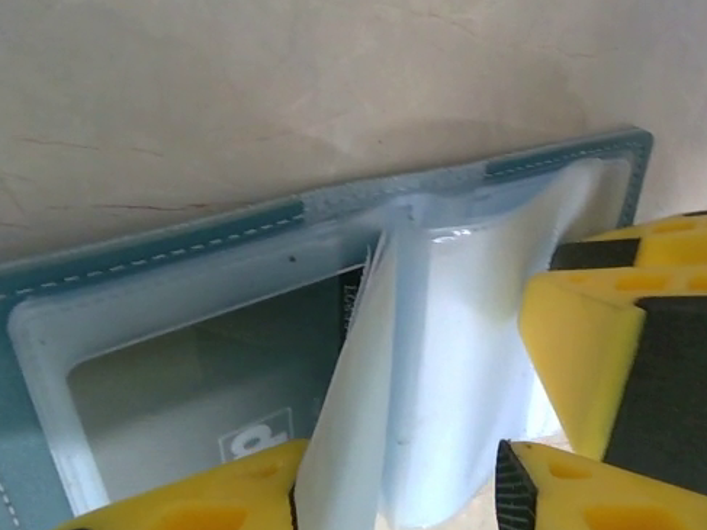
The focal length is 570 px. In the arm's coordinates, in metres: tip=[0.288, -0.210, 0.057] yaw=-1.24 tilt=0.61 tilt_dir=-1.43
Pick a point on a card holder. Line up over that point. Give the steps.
Card holder: at (128, 275)
Spot straight below the gripper: (361, 405)
Offset right in the picture ≈ -0.029 m
Offset up in the picture ≈ 0.031 m
Picture right, in the arm's axes = (cos(yaw), sin(yaw)) = (cos(-1.24), sin(-1.24)) = (0.325, -0.946)
Picture up, in the arm's axes = (-sin(yaw), cos(yaw)) = (0.946, 0.325)
Move = offset right · picture right + offset up · picture up = -0.029 · (0.325, -0.946) + 0.031 · (0.946, 0.325) = (0.020, 0.038) m
Target = tip + move = (0.288, -0.210) + (0.020, 0.038) = (0.308, -0.172) m
Distance to move = √(0.020² + 0.038²) = 0.043 m
Lined up to begin with (within 0.02 m)? 0.043 ≥ 0.02, so no
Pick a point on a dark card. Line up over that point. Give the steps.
Dark card: at (201, 391)
Spot straight below the gripper: (361, 405)
Offset right in the picture ≈ -0.023 m
Offset up in the picture ≈ 0.006 m
Picture right, in the arm's axes = (cos(yaw), sin(yaw)) = (cos(-1.24), sin(-1.24)) = (0.325, -0.946)
Picture up, in the arm's axes = (-sin(yaw), cos(yaw)) = (0.946, 0.325)
Move = offset right · picture right + offset up · picture up = -0.023 · (0.325, -0.946) + 0.006 · (0.946, 0.325) = (-0.002, 0.024) m
Target = tip + move = (0.288, -0.210) + (-0.002, 0.024) = (0.286, -0.186) m
Distance to move = √((-0.002)² + 0.024²) = 0.024 m
Lined up to begin with (within 0.02 m)? 0.024 ≥ 0.02, so no
